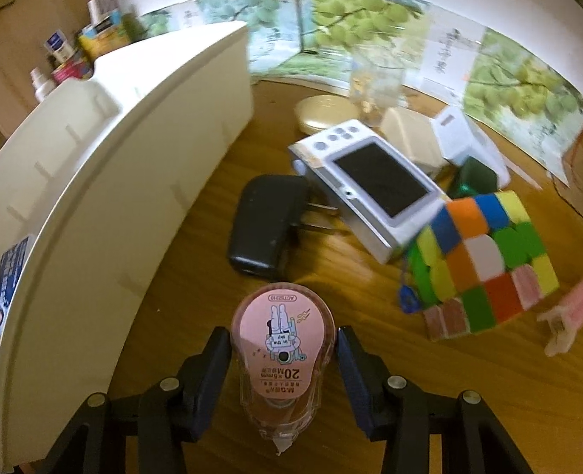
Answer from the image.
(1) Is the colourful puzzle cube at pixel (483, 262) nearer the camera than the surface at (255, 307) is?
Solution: Yes.
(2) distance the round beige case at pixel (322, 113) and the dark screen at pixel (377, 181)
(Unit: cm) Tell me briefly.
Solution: Estimated: 8 centimetres.
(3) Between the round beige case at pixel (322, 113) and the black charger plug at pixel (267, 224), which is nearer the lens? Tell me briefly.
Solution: The black charger plug is closer to the camera.
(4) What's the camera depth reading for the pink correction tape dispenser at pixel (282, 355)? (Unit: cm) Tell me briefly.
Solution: Close to 9 centimetres.
